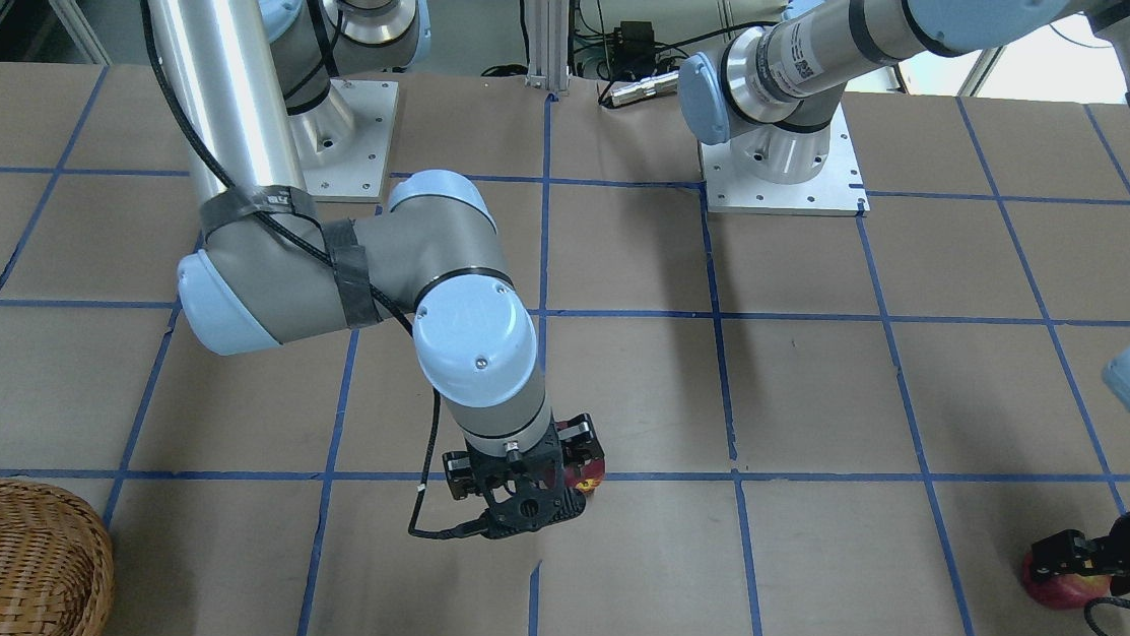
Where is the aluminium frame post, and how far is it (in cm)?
(548, 19), 108.8 cm
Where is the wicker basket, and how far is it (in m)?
(29, 567), 0.752 m
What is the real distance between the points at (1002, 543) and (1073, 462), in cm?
16.4
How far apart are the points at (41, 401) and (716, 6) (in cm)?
224.2
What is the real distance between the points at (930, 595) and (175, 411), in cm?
92.4
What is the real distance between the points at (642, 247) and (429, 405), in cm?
38.5
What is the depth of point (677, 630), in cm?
77.1
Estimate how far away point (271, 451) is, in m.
0.85
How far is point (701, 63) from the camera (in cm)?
89.4
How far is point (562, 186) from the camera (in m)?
1.09
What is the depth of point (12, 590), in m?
0.74
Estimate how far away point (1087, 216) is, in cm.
110.3
